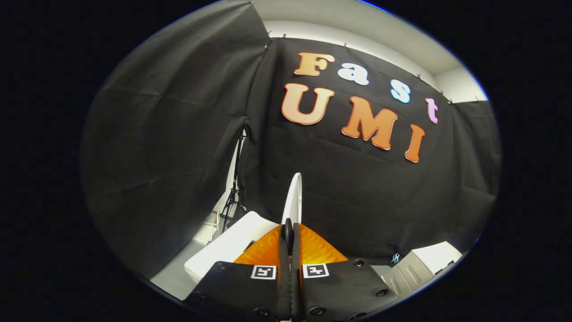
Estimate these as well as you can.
<question>Could you estimate how far the white block at (228, 250) is from the camera?</question>
<answer>Estimated at 11.6 inches.</answer>
<question>Could you estimate how far the surface at (353, 228) is from the camera?</question>
<answer>Estimated at 42.3 inches.</answer>
<question>Could you estimate how far the surface at (233, 75) is from the camera?</question>
<answer>Estimated at 30.0 inches.</answer>
<question>Could you estimate how far the black stand at (233, 192) is from the camera?</question>
<answer>Estimated at 49.1 inches.</answer>
<question>Could you estimate how far the surface at (318, 141) is from the camera?</question>
<answer>Estimated at 40.6 inches.</answer>
